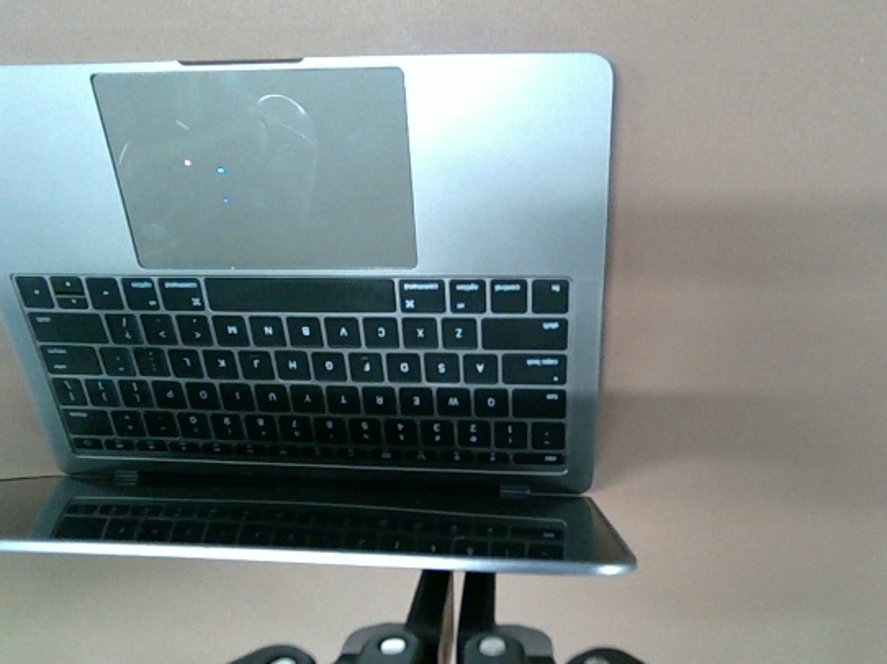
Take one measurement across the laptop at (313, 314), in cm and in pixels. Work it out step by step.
Actual span: about 30.2 cm
Edges: (0, 314), (601, 314)
Span in the image = 601 - 0 = 601 px
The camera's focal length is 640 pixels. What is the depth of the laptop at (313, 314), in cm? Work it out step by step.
Distance from the camera = focal length * actual span / span in the image = 640 * 30.2 / 601 = 32.2 cm
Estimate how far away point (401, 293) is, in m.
0.295
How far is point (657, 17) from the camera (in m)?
0.248
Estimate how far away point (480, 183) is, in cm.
27.2
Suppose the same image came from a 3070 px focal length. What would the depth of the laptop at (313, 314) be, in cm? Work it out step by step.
Distance from the camera = focal length * actual span / span in the image = 3070 * 30.2 / 601 = 154.3 cm
